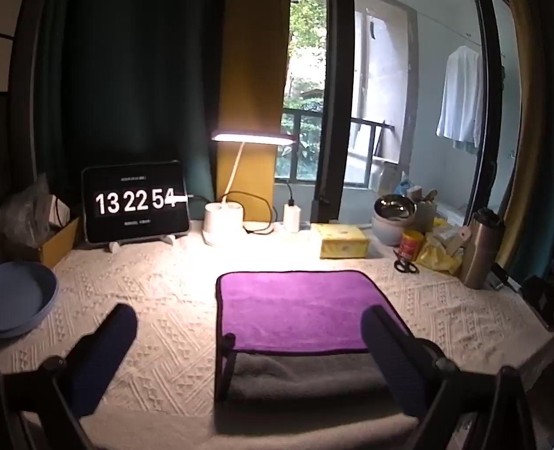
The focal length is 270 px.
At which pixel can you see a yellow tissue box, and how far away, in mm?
(343, 240), 584 mm

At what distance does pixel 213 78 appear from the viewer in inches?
20.66

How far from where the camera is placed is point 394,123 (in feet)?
7.483

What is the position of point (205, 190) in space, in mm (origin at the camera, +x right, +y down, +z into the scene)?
(-177, -87, 653)

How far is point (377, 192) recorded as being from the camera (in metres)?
2.399

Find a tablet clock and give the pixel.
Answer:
[135,205]

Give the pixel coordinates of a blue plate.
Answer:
(10, 299)

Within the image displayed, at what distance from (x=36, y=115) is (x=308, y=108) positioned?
215.7cm

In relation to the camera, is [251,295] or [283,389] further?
[251,295]

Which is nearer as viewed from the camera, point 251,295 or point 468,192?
point 251,295

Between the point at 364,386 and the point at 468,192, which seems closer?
the point at 364,386

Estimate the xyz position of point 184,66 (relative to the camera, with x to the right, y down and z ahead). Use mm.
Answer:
(-189, -347, 485)

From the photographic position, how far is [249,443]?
0.657ft

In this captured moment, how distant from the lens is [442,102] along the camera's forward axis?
1689mm

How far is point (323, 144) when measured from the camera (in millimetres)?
823

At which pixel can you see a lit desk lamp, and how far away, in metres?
(223,222), 0.623 metres

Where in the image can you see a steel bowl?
(394, 211)

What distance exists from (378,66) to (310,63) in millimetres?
772

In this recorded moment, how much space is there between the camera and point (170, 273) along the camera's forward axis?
0.466m

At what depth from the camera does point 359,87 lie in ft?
8.429

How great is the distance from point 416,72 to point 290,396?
2.725 meters

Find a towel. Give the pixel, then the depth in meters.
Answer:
[293,312], 0.406 meters

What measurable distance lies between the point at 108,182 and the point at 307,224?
507 millimetres
